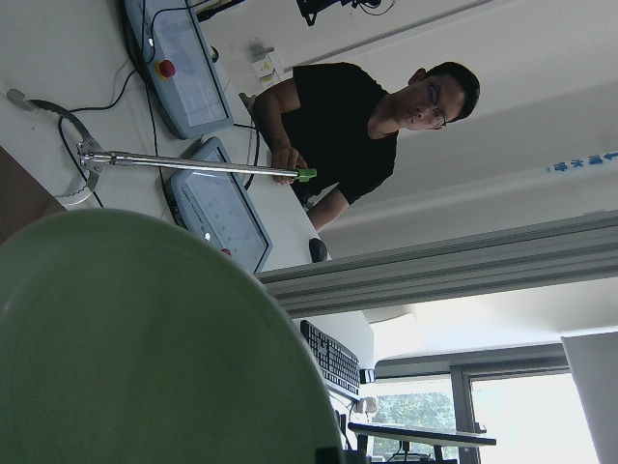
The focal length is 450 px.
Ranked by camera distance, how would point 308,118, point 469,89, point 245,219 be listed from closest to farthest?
1. point 245,219
2. point 469,89
3. point 308,118

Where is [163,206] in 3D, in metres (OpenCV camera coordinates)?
(-0.259, -0.050, 0.799)

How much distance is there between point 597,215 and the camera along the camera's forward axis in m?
0.40

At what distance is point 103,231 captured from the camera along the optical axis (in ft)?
0.66

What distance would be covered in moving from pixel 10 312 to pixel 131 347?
2.09 inches

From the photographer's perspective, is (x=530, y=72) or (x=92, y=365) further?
(x=530, y=72)

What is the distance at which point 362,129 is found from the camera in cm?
151.3

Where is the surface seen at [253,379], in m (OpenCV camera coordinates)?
(-0.025, 0.065, 0.201)

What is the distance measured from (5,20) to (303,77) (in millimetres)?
997

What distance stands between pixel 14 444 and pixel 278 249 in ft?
3.27

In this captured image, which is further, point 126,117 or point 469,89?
point 469,89

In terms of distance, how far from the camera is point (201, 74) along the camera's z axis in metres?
0.95

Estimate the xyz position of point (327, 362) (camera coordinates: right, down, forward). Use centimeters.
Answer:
(5.4, 37.5, 131.2)

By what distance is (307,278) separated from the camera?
0.49 metres

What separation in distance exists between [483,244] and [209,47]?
2.687 ft

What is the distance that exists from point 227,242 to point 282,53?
5.490 ft

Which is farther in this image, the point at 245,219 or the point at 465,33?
the point at 465,33

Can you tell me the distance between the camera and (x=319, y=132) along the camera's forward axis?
4.972 ft

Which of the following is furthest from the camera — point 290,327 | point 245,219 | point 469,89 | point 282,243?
point 469,89

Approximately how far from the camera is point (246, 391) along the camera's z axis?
20.2cm

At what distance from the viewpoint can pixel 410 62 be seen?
2.23m

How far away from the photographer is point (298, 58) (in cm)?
231.5

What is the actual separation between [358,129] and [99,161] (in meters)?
1.01
